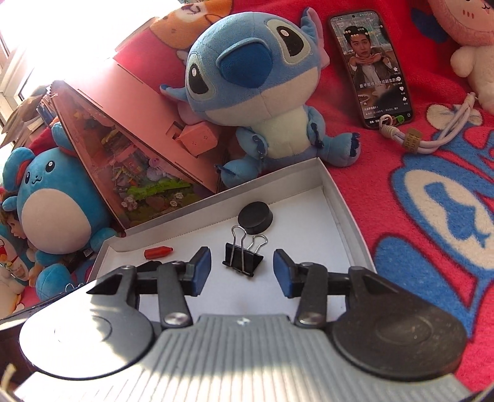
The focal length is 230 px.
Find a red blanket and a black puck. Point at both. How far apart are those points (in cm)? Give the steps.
Red blanket: pixel (422, 212), depth ≈ 14.4 cm
Black puck: pixel (256, 215), depth ≈ 21.6 cm
Difference in the image plane ≈ 13.2 cm
Depth difference = 21.6 - 14.4 = 7.2 cm
Straight-line distance = √(difference in the image plane² + depth difference²) = √(13.2² + 7.2²) = 15.0 cm
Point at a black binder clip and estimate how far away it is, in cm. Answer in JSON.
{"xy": [239, 257], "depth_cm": 19.0}
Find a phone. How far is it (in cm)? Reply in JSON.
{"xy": [379, 87], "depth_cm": 23.1}
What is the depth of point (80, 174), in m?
0.280
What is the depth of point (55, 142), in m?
0.275
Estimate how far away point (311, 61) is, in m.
0.186
